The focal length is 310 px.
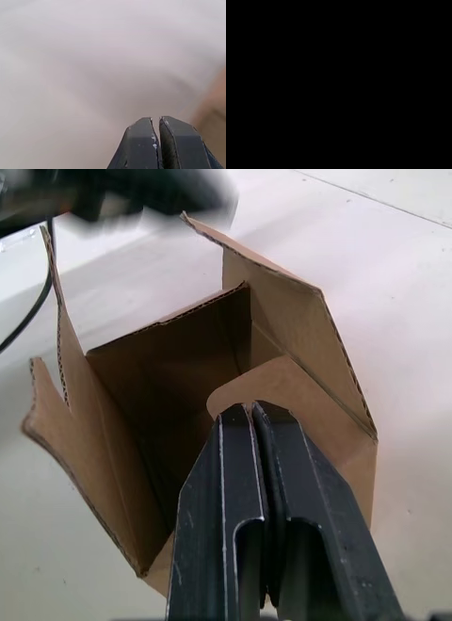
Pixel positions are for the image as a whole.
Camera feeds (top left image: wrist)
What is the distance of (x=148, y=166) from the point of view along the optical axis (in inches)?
2.66

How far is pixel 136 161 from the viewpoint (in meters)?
0.069

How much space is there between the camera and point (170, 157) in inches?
2.83

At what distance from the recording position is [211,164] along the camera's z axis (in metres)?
0.068

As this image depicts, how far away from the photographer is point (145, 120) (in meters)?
0.092

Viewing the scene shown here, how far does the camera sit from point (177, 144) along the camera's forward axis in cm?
7.2
